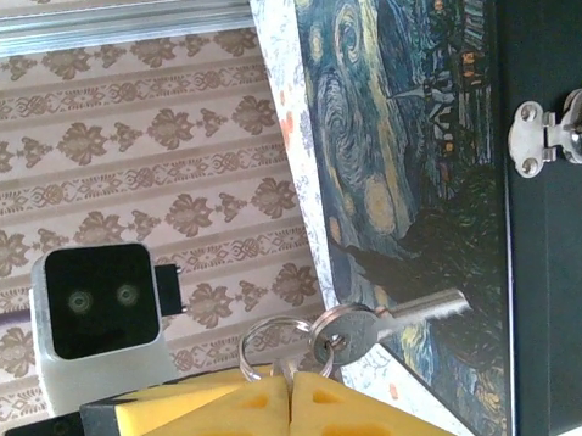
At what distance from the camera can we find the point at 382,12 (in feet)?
0.628

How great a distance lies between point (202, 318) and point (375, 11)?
0.593 m

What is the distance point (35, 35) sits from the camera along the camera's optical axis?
0.705 metres

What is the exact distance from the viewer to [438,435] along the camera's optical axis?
0.221 ft

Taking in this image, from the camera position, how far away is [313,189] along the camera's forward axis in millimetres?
617

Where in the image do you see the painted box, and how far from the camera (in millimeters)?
(402, 107), 194 millimeters

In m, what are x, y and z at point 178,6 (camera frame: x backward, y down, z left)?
(-0.751, -0.337, 0.180)

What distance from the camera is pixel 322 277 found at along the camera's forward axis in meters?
0.661

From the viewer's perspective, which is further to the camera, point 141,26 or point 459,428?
point 141,26

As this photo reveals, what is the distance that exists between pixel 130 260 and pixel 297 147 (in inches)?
18.67

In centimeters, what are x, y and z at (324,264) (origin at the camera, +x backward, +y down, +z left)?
(-63.8, 6.3, -4.4)

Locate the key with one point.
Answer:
[391, 316]

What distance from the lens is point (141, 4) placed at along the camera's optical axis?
2.410 ft

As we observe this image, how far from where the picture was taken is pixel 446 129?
0.169 m

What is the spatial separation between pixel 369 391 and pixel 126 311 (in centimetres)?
45.3

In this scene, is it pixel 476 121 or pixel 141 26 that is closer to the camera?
pixel 476 121

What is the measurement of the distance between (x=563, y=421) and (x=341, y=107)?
0.171m

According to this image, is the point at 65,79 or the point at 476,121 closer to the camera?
the point at 476,121

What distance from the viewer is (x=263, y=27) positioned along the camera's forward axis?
678mm
